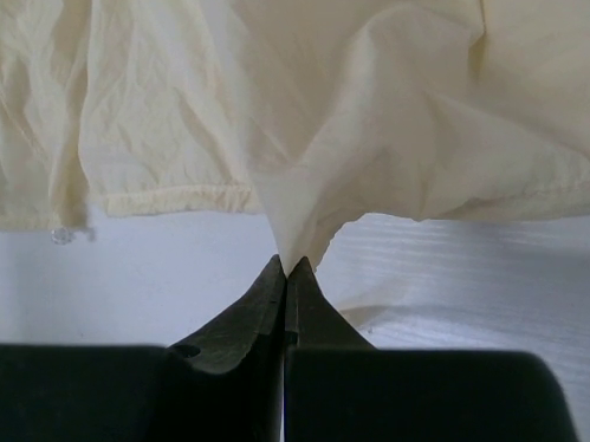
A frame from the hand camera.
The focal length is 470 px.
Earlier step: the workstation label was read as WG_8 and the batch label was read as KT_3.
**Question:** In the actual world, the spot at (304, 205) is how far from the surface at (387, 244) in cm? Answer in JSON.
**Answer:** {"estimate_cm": 7.6}

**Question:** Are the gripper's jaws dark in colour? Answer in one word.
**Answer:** Yes

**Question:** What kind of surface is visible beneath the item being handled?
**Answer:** It is a plain, pale white surface.

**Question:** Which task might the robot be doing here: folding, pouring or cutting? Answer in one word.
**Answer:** Folding

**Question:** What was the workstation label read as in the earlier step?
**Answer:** It was WG_8.

